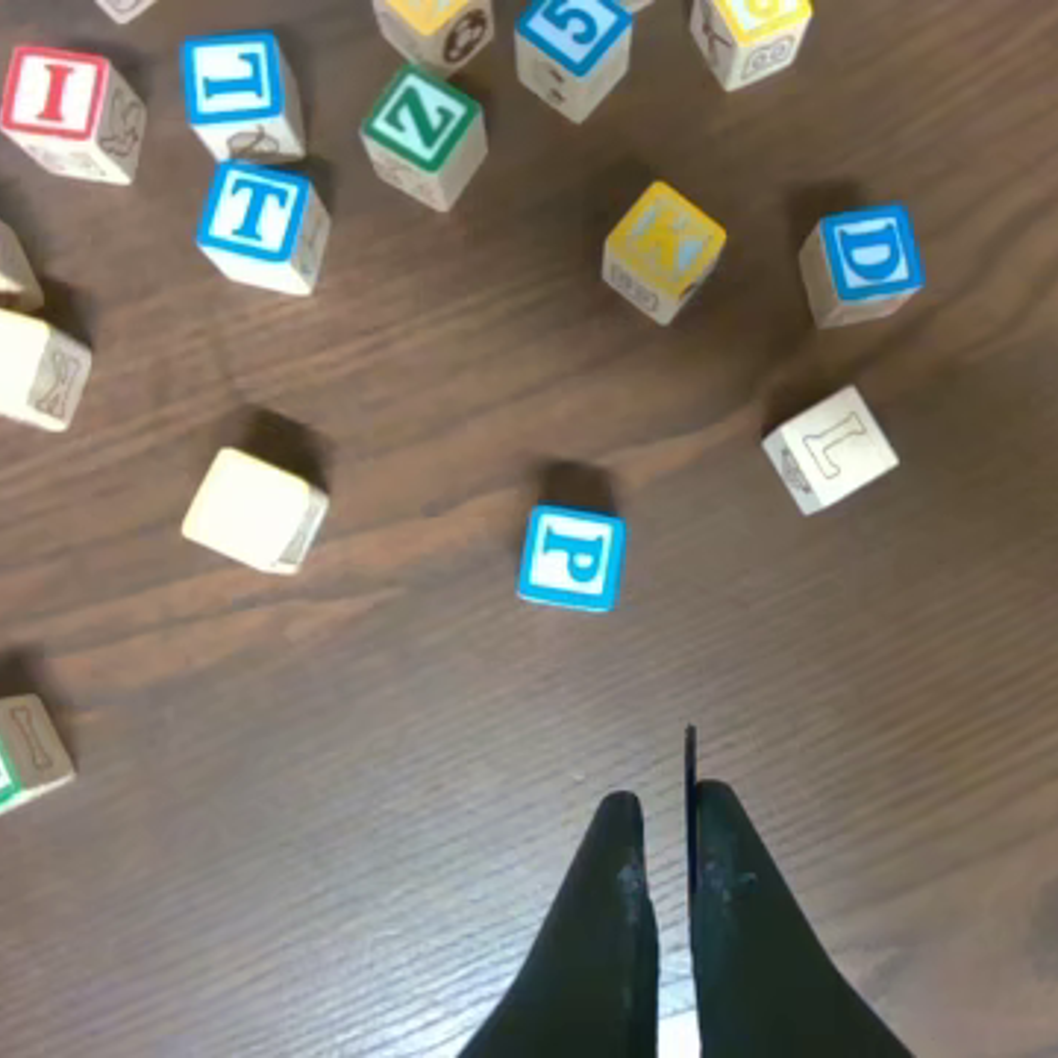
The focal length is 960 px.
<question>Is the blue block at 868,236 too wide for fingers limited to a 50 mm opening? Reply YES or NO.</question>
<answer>NO</answer>
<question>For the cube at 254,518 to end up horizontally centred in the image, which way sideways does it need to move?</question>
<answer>right</answer>
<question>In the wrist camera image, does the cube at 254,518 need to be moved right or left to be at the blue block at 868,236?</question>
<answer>right</answer>
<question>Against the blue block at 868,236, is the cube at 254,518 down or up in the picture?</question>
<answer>down</answer>
